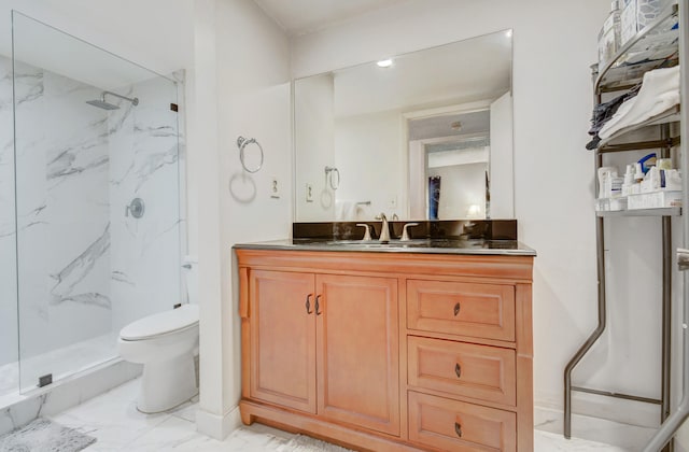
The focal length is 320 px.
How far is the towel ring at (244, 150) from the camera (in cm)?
166.2
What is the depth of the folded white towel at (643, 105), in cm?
96.8
